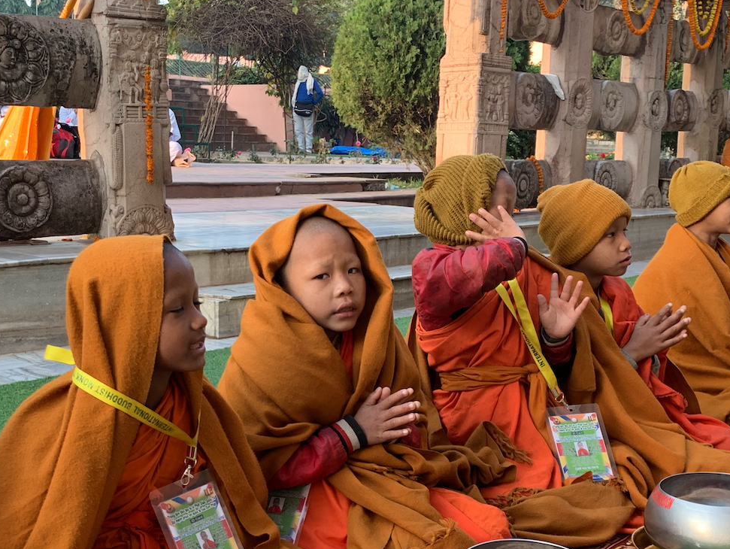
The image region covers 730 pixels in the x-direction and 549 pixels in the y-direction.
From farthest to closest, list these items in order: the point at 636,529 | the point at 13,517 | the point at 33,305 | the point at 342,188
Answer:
the point at 342,188 > the point at 33,305 > the point at 636,529 > the point at 13,517

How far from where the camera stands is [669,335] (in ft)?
12.9

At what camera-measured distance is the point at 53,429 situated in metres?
2.19

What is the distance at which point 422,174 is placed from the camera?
61.1 ft

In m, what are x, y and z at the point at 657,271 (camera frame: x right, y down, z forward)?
(1.36, -0.01, 4.60)

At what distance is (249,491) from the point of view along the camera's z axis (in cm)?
248

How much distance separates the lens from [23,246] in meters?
6.66

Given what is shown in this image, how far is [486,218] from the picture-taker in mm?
3416

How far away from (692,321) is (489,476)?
5.62 ft

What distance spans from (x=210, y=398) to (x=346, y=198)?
1061cm

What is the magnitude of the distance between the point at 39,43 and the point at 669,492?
4.88m

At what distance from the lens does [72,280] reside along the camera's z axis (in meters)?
2.25

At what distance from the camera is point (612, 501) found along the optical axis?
3352 millimetres

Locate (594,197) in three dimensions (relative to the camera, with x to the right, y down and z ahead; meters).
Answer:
(0.89, -0.29, 3.85)

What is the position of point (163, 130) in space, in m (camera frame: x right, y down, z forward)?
(-1.44, -1.02, 6.99)

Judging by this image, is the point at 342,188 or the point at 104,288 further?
the point at 342,188

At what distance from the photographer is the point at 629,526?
10.9 feet

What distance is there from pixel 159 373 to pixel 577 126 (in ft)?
28.4

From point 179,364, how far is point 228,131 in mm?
26953

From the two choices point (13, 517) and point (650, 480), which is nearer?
point (13, 517)

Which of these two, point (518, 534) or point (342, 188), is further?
point (342, 188)

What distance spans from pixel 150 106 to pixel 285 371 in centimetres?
451

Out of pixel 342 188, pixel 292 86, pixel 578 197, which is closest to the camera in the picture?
pixel 578 197
